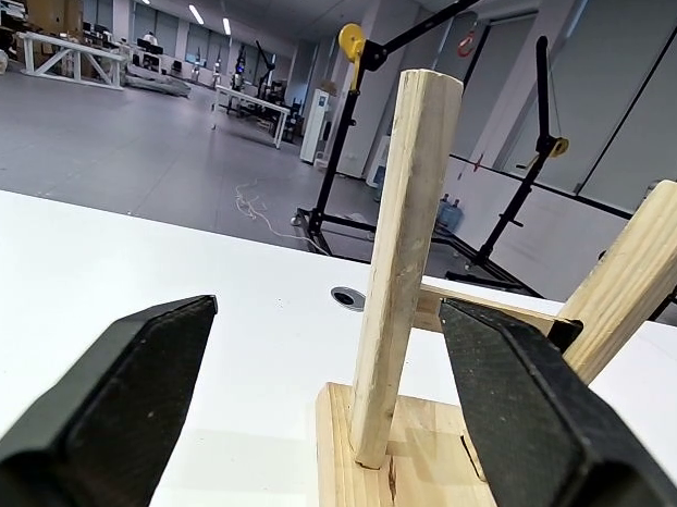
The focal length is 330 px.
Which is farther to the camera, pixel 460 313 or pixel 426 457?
pixel 426 457

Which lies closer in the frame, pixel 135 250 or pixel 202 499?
pixel 202 499

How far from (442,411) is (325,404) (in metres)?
0.09

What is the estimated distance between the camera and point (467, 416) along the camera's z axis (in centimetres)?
7.9

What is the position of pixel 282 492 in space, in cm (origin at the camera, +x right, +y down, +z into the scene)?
(-3.5, 14.8, 19.4)

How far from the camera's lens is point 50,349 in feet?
0.77

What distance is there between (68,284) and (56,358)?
9.7 centimetres

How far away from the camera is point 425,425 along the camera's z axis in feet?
0.72

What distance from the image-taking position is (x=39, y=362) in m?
0.22

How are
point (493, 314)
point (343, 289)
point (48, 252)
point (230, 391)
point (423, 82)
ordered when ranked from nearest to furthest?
point (493, 314) < point (423, 82) < point (230, 391) < point (48, 252) < point (343, 289)

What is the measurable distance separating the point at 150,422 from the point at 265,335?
0.27 meters

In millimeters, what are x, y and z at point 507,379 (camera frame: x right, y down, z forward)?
(34, 25, 65)

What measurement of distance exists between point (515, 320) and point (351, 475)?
0.16 m

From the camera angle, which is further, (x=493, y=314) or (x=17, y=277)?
(x=17, y=277)

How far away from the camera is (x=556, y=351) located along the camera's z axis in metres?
0.07

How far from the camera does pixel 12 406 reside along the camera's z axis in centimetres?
19.0

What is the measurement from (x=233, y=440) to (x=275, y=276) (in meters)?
0.24

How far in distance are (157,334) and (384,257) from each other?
0.10 meters

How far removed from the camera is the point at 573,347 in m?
0.16

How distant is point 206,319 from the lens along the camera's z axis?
91mm

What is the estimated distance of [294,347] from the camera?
1.043ft

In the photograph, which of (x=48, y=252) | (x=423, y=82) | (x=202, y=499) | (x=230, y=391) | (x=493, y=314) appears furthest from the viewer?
(x=48, y=252)

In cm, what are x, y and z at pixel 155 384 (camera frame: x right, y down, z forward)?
(-3.7, 2.7, 6.5)
